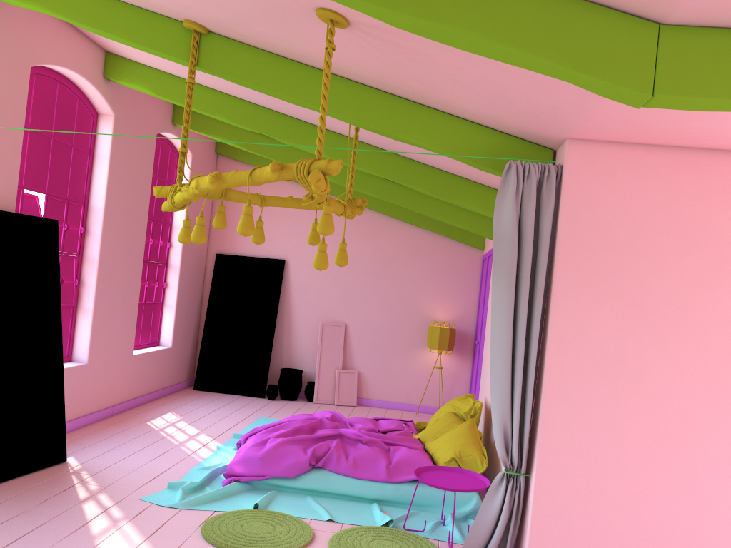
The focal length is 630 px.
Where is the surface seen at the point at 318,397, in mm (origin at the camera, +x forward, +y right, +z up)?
(9923, -744, -1827)

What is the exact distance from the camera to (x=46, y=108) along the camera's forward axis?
626 centimetres

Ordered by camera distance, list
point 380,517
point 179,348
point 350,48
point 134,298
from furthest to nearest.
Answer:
point 179,348 → point 134,298 → point 380,517 → point 350,48

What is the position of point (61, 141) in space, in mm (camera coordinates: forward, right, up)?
(6563, -3149, 1449)

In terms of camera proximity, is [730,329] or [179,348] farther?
[179,348]

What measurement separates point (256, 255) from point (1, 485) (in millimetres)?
5830

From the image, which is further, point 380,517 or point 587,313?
point 380,517

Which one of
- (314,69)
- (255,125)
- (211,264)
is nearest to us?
(314,69)

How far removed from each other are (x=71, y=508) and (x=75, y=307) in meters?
2.95

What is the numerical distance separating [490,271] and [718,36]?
6.45 meters

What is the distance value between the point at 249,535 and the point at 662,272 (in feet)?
10.8

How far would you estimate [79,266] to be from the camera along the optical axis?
710 centimetres

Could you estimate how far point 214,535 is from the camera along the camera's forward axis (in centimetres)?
443

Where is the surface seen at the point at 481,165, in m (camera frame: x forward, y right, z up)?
(4.40, 0.81, 0.80)

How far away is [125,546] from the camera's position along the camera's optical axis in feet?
13.7

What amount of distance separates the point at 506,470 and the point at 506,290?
1.19 meters

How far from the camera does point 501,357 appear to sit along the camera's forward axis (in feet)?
13.6

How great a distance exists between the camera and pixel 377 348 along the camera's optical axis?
1014 centimetres

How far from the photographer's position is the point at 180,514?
4.82 meters

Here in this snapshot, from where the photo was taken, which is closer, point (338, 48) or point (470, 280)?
point (338, 48)

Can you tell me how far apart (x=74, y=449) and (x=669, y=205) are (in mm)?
5675

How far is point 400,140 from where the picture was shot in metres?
4.56

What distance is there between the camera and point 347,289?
10.2 m
